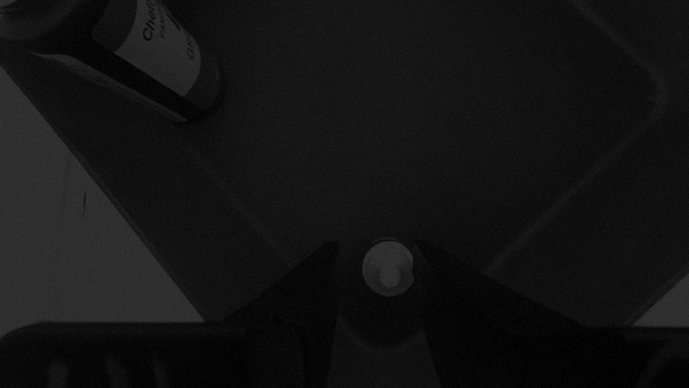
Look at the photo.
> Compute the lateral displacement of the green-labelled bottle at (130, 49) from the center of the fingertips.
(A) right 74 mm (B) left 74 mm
(B) left 74 mm
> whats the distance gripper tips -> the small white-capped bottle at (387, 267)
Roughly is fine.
4 mm
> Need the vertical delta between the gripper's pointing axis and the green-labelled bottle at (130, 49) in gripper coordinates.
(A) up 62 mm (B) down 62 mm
(A) up 62 mm
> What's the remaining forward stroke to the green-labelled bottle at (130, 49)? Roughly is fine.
14 mm
